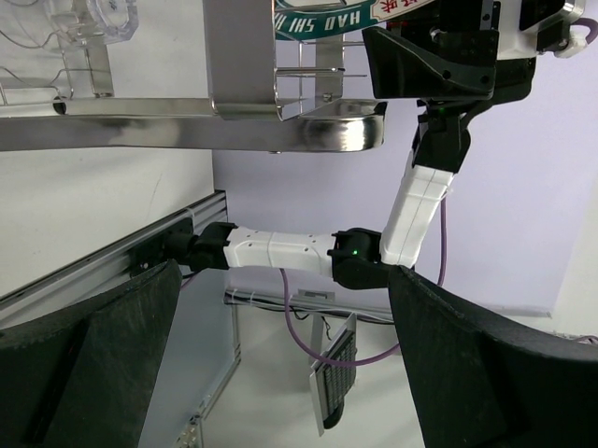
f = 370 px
Query: Depth-wise, how much farther is point 140,242 than point 56,355? Roughly is fine.
Result: Around 570 millimeters deeper.
Query: depth of point 449,24
Roughly is fine.
Result: 333 millimeters from the camera.
Query: I need to know: is point 266,218 over 500 millimeters from the camera?
Result: Yep
Query: What's the camera's distance to point 104,372? Roughly is fine.
Result: It's roughly 93 millimeters from the lens.
Query: What distance separates point 580,20 from the camera? Roughly is fine.
Result: Approximately 302 millimeters.
Query: Distance of point 266,218 relative to point 353,79? Roughly is fine.
Result: roughly 407 millimeters
Query: Let me know the depth of point 353,79. Roughly is fine.
Result: Somewhere near 813 millimeters.
